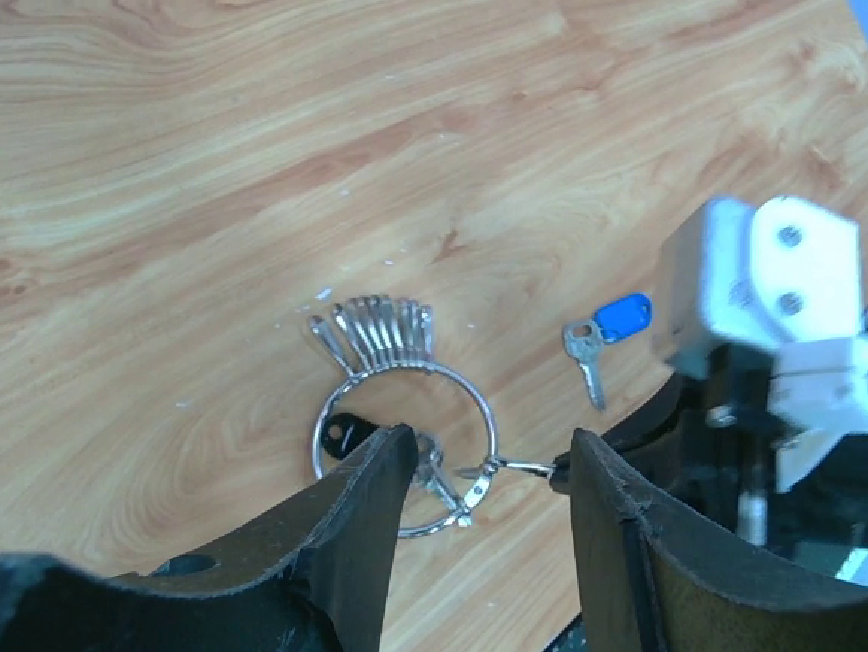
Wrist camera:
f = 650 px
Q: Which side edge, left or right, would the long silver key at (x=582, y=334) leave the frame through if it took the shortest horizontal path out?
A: Right.
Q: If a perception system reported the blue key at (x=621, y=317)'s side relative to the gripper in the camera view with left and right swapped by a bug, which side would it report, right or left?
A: Left.
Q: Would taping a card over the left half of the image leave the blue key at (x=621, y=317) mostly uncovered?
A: Yes.
